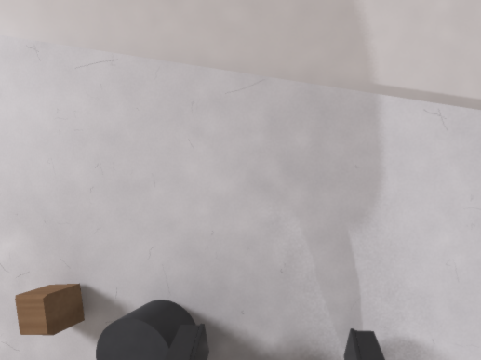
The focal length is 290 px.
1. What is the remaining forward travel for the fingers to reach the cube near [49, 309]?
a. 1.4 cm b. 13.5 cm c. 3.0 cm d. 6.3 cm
a
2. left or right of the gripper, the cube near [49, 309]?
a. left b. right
a
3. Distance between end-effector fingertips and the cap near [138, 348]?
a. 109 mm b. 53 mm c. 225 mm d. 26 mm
b
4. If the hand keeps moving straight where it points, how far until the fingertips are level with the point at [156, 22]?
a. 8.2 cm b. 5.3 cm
a
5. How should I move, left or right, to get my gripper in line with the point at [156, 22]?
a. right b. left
b
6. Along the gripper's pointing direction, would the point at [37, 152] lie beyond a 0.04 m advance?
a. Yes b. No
a
